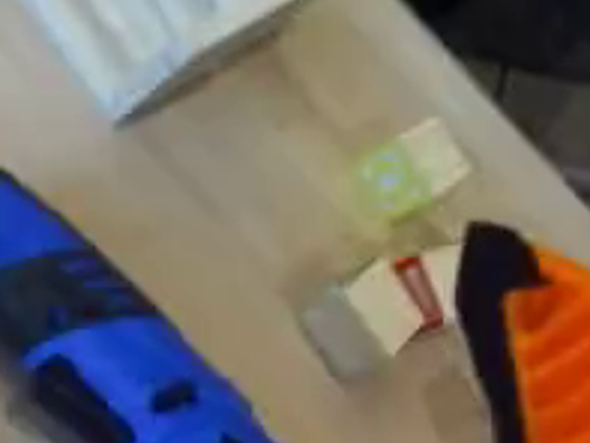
If you stretched a string from point (531, 109) straight to point (34, 172), how long would it be (centimeters)? Tell me briefly.
Approximately 175.0 centimeters.
Tell me the distance from the viewpoint to point (507, 208). Use centimeters. Tell me briefly.
About 53.2 centimeters.
For the log: distance between point (97, 297) and point (468, 40) (centimeters)? Tell me briefly.
Somewhere around 196.1 centimeters.
Looking at this photo, what's the depth of point (531, 109) (centimeters)? Tell me briefly.
It's 203.1 centimeters away.
Which sits in front relative to the camera, point (312, 157) or point (34, 172)? Tell me briefly.
The closer one is point (34, 172).
Which one is closer up, point (468, 40) or point (97, 297)? Tell me briefly.
That's point (97, 297).
I'd like the distance from the camera to point (160, 366). Use centimeters. Tell me briefly.
Somewhere near 32.7 centimeters.
How much distance lies between point (312, 157) and point (160, 366), point to point (centimeters)? Tell me briefly.
15.8 centimeters or so.
